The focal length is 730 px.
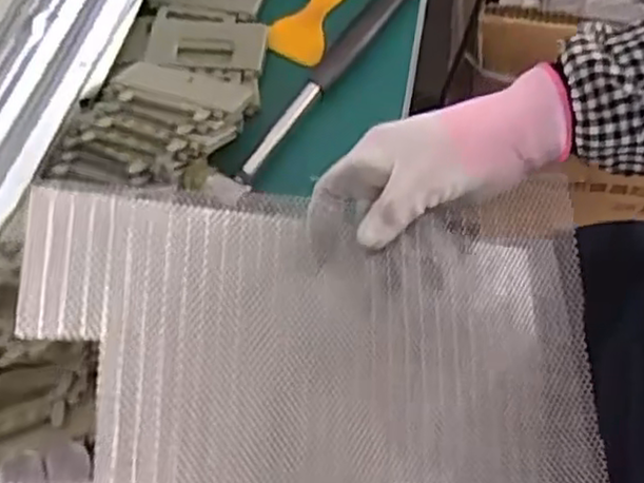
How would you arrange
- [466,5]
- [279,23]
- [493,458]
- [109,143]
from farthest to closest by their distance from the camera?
1. [466,5]
2. [279,23]
3. [109,143]
4. [493,458]

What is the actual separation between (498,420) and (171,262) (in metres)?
0.220

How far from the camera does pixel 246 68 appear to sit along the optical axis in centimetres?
57.0

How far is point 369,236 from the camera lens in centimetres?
46.1

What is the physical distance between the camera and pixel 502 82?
0.745 metres

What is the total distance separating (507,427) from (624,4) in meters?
0.601

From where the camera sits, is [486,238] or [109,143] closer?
[486,238]

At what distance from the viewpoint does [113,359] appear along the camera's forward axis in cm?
42.1

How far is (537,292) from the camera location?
45.5cm

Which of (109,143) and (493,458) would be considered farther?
(109,143)

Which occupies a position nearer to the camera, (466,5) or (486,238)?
(486,238)

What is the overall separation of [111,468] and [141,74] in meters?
0.289

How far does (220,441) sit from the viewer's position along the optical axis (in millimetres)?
418

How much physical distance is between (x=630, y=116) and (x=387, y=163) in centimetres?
15.1

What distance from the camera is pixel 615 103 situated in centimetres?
41.9

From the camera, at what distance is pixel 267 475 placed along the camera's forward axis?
1.362ft

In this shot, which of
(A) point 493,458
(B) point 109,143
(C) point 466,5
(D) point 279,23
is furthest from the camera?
(C) point 466,5

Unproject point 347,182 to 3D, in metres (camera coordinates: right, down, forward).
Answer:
(0.019, -0.036, 0.467)

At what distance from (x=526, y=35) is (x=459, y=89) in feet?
0.311

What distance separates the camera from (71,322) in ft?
1.385

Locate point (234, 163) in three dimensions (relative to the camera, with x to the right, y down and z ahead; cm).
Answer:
(-5.9, -5.5, 56.6)

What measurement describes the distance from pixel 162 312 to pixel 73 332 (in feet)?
0.154

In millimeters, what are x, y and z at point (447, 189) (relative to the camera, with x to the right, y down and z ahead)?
(78, -31, 439)
